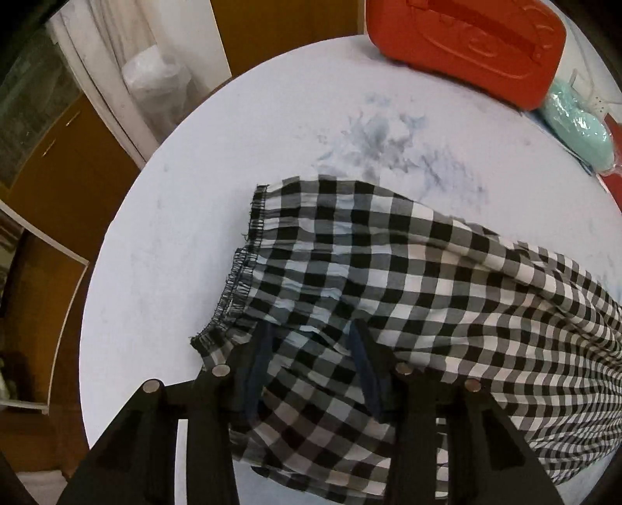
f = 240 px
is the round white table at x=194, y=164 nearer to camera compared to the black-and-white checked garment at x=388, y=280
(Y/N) N
